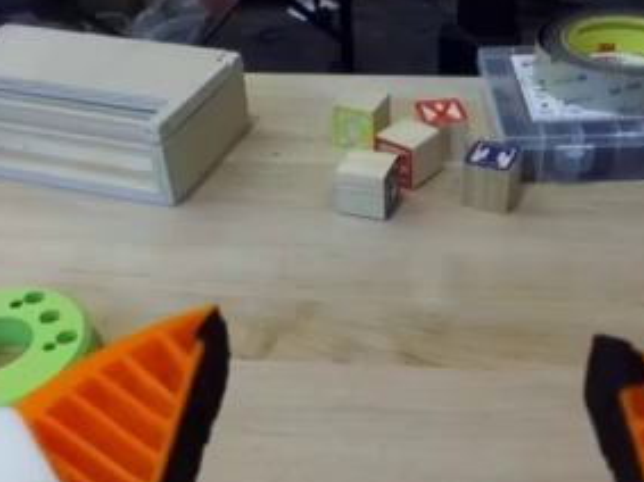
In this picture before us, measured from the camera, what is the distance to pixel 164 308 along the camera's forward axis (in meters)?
0.441

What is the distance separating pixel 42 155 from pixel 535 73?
1.066ft

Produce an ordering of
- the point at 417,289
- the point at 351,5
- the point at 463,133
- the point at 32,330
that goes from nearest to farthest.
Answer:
1. the point at 32,330
2. the point at 417,289
3. the point at 463,133
4. the point at 351,5

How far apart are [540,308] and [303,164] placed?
0.647 feet

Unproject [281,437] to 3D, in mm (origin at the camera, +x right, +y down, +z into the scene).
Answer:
(-18, 87, 365)

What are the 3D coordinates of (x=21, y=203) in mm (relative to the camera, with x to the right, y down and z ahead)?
(-182, -22, 530)

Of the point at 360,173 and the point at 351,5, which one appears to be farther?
the point at 351,5

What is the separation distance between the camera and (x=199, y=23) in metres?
2.889

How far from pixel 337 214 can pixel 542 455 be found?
20.7 cm

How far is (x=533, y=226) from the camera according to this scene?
48.1 cm

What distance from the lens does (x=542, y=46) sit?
0.535 m

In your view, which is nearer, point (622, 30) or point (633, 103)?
point (633, 103)

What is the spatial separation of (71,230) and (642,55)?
1.298ft

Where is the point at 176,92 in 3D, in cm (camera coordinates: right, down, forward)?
(-8.8, -9.0, 52.4)

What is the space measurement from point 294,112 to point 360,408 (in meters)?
0.290

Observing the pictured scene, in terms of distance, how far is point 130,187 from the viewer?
0.521m

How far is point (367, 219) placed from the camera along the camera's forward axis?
495 millimetres

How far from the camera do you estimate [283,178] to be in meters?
0.538

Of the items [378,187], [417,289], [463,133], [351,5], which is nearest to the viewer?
[417,289]

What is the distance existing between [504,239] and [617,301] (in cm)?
7.6

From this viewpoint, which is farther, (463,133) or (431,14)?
(431,14)

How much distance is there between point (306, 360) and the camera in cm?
40.4

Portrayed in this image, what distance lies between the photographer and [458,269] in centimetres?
45.2
